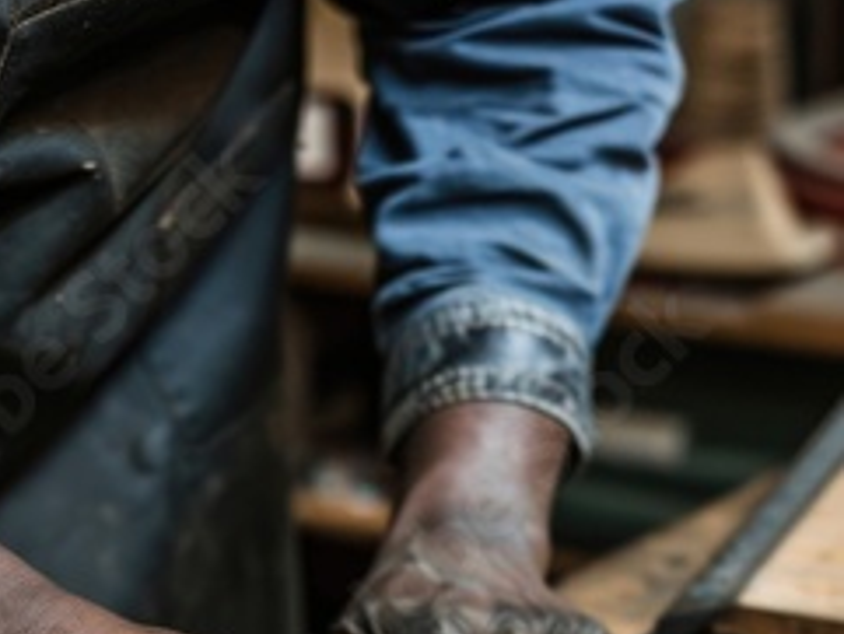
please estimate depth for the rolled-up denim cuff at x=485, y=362 It's about 54.5 in away.
